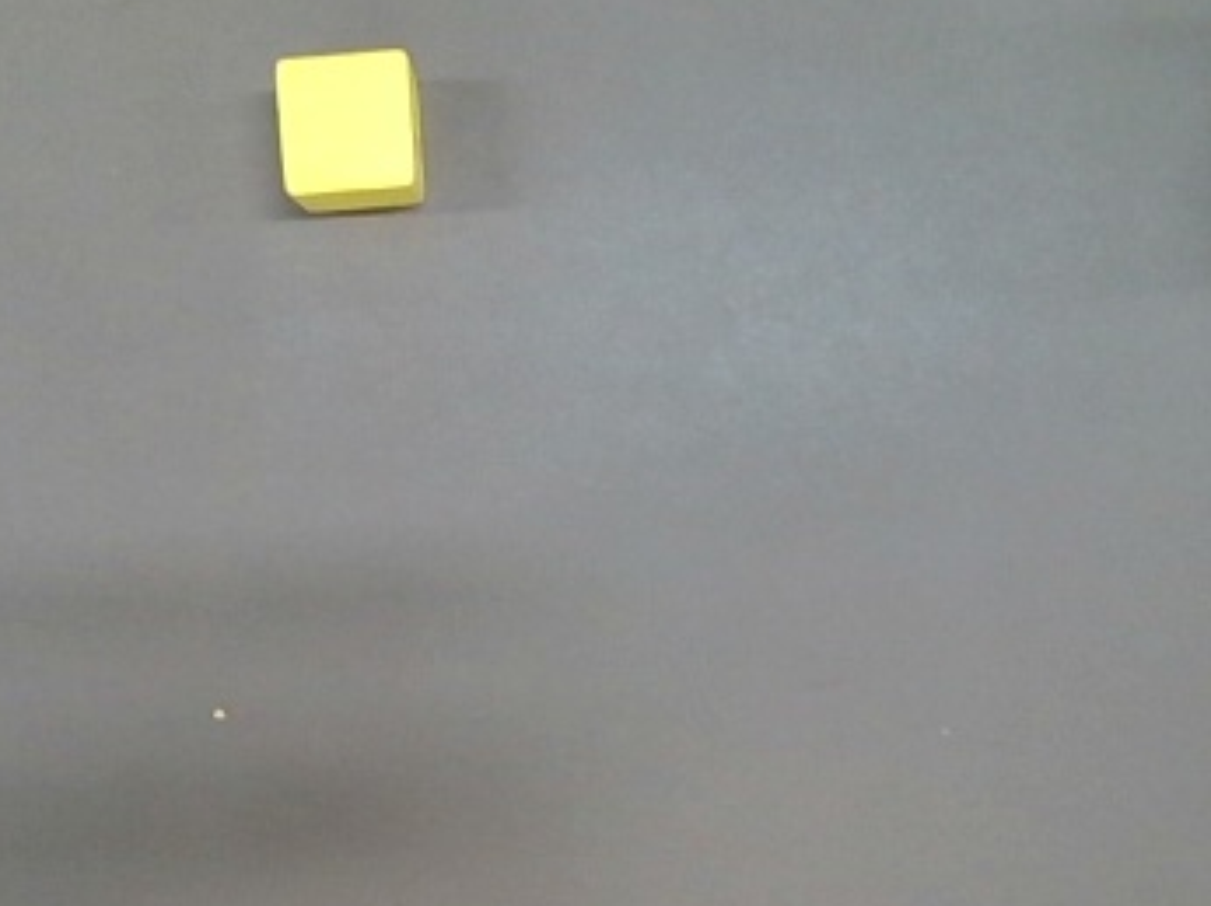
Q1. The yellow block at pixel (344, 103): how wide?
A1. 2.0 in

